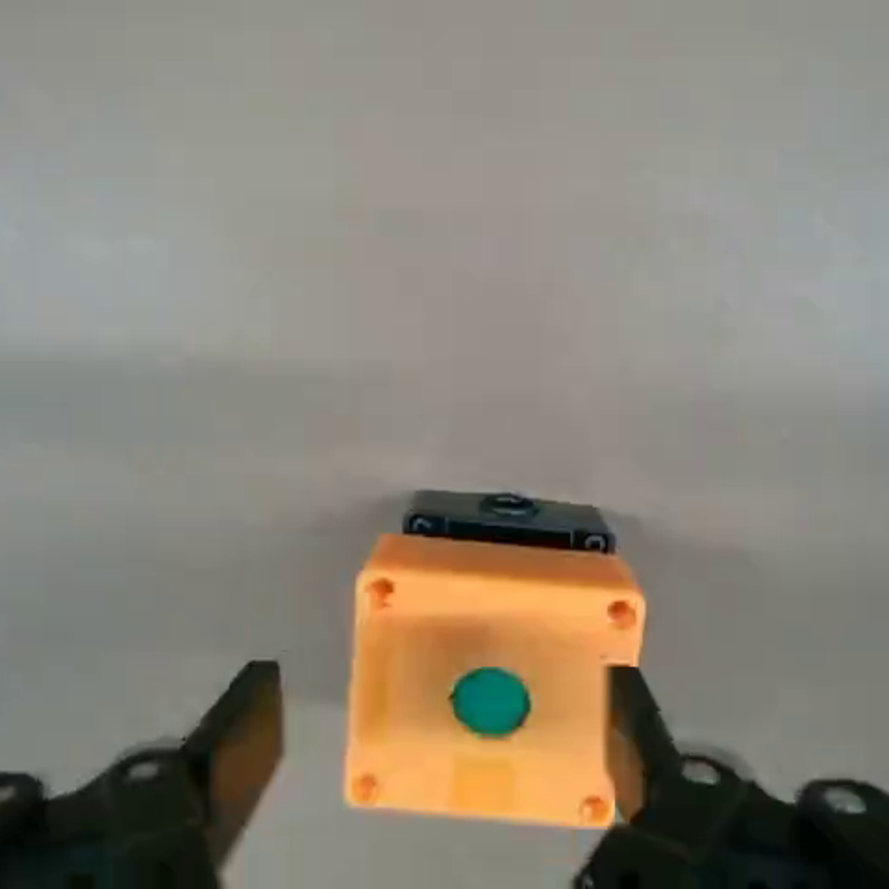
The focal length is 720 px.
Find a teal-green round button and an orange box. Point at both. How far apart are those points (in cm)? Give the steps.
Teal-green round button: at (491, 699), depth ≈ 19.5 cm
Orange box: at (447, 610), depth ≈ 19.2 cm
Offset across the image ≈ 2.8 cm
Depth offset = 19.5 − 19.2 = 0.3 cm
Distance = √(offset across the image² + depth offset²) = √(2.8² + 0.3²) = 2.8 cm
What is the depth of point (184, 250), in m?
0.254
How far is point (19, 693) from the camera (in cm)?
28.3
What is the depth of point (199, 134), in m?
0.247
